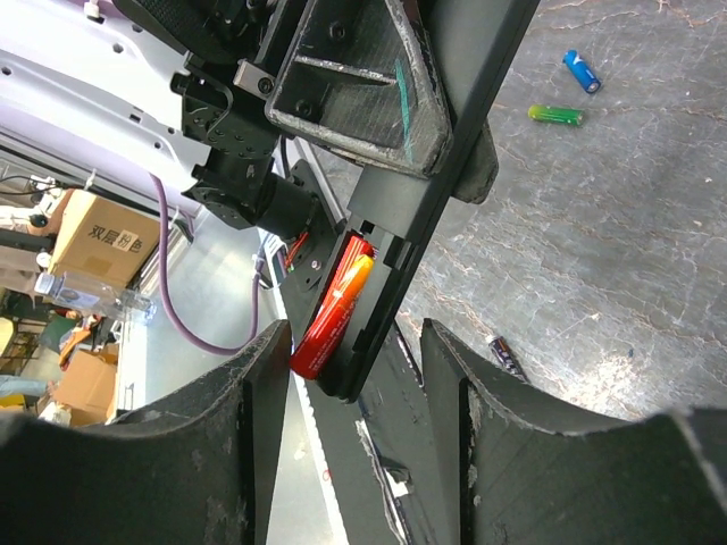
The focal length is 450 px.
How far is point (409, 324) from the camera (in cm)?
36.7
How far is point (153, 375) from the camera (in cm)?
71.3
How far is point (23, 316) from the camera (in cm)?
446.5
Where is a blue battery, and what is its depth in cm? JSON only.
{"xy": [574, 61], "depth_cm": 32.5}
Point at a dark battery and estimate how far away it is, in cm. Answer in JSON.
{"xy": [506, 358], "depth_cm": 28.8}
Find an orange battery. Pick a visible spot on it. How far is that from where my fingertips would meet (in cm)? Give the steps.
Where the fingertips would meet: pixel (354, 327), depth ≈ 14.9 cm
Orange battery: pixel (322, 340), depth ≈ 13.8 cm
Forward = object depth - fingertip depth = 13.8 - 14.9 = -1.1 cm
Right of the fingertips ≈ -1.0 cm
Down from the fingertips ≈ 0.2 cm
Total distance = √(forward² + right² + down²) = √((-1.1)² + (-1.0)² + 0.2²) = 1.5 cm
